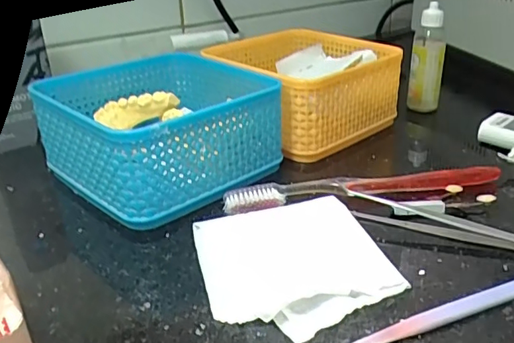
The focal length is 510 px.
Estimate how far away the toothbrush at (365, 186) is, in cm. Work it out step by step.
Edges: (222, 201), (500, 170)
Actual span across the line of sight ≈ 18.3 cm
Span in the image = √((500 - 222)² + (201 - 170)²) = 280 px
Depth = focal length × actual span / span in the image = 510 × 18.3 / 280 = 33.3 cm
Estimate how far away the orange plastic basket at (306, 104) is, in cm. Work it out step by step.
Edges: (200, 52), (403, 52)
Actual span across the line of sight ≈ 17.4 cm
Span in the image = 403 - 200 = 203 px
Depth = focal length × actual span / span in the image = 510 × 17.4 / 203 = 43.7 cm
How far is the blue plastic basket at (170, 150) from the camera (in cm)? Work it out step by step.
Edges: (41, 141), (281, 141)
Actual span across the line of sight ≈ 16.8 cm
Span in the image = 281 - 41 = 240 px
Depth = focal length × actual span / span in the image = 510 × 16.8 / 240 = 35.7 cm
